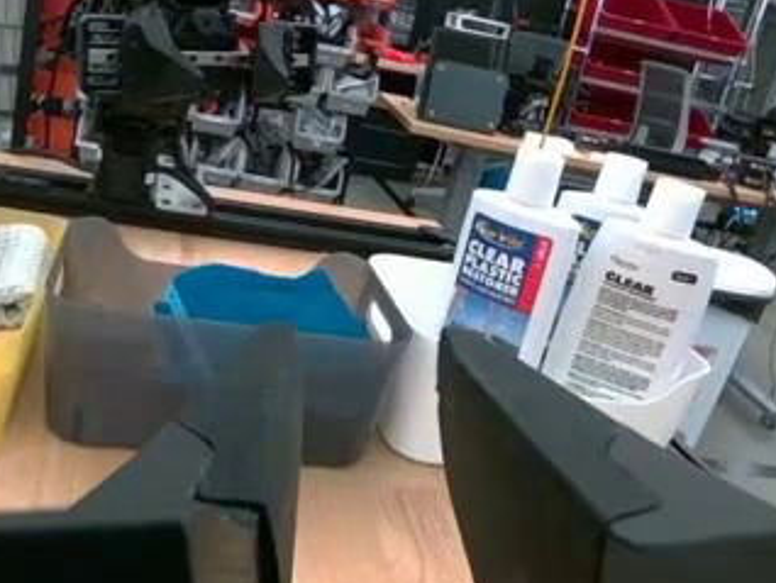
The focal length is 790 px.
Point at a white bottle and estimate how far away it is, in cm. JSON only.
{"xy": [635, 303], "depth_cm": 45.0}
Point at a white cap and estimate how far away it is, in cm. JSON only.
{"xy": [674, 203], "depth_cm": 44.8}
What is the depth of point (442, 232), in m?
0.874
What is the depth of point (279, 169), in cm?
243.8
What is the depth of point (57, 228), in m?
0.686
